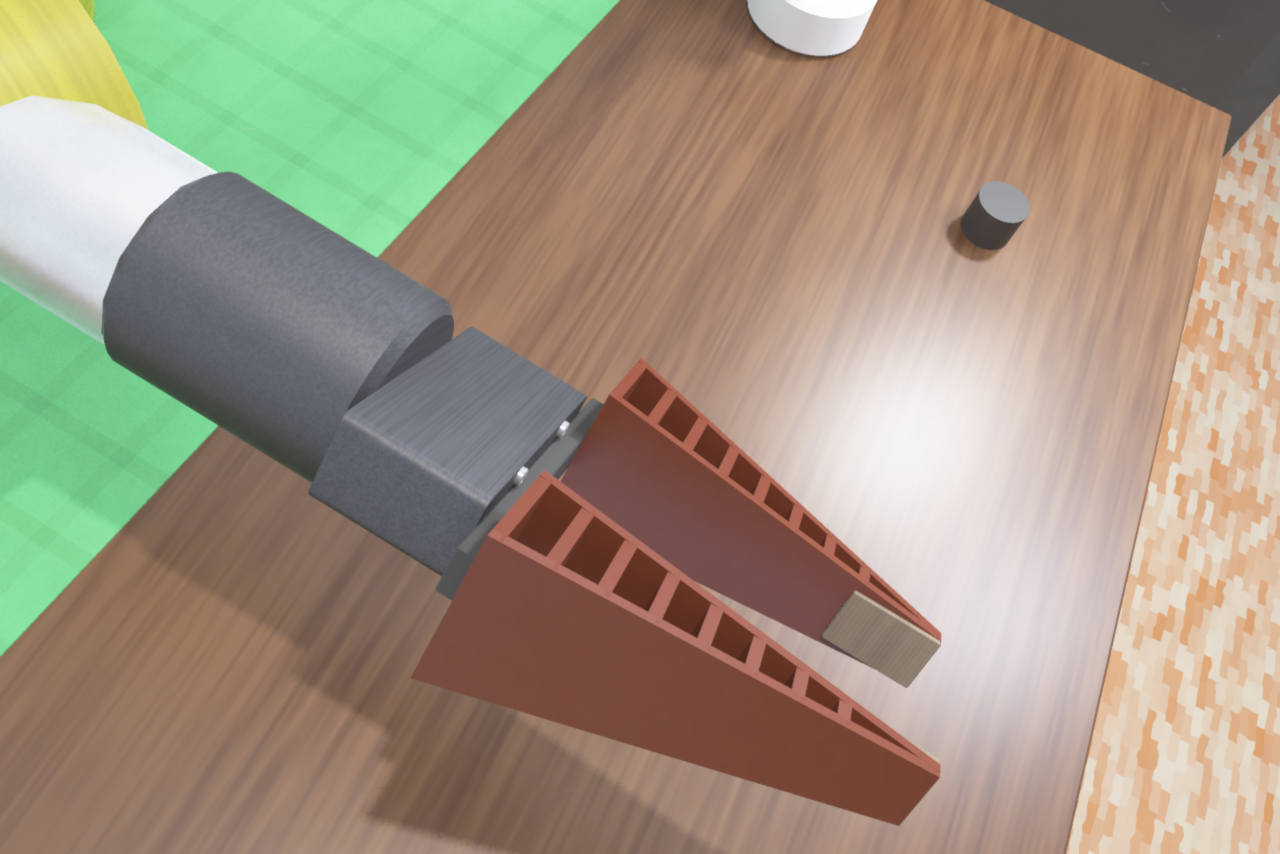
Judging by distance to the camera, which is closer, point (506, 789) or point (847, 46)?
point (506, 789)

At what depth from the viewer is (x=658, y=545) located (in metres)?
0.33

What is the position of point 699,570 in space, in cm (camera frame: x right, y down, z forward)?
(1.7, 4.1, 33.2)

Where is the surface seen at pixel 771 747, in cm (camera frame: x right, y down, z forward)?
(2.9, 7.2, 26.1)

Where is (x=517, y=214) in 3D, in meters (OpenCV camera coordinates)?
(-0.060, -0.104, 0.572)

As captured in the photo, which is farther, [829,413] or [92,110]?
[829,413]

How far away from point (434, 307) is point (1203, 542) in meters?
1.42

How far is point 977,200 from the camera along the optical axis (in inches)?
23.97

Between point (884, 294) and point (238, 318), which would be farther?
point (884, 294)

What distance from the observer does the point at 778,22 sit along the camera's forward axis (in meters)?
0.66

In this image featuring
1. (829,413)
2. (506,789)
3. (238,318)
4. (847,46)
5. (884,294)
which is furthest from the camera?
(847,46)

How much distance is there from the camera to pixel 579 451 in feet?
1.08

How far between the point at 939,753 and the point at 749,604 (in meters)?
0.19

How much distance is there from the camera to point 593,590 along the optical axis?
0.24 m

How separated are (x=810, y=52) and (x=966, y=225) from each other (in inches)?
5.41

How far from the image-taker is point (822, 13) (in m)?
0.64

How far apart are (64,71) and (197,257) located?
65 mm

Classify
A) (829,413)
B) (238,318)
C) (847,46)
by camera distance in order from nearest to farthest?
(238,318), (829,413), (847,46)

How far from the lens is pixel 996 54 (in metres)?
0.70

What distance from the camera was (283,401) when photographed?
10.97 inches

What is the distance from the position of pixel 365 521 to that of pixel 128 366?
7.9 centimetres

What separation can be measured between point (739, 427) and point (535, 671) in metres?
0.30

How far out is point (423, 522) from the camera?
0.27 m
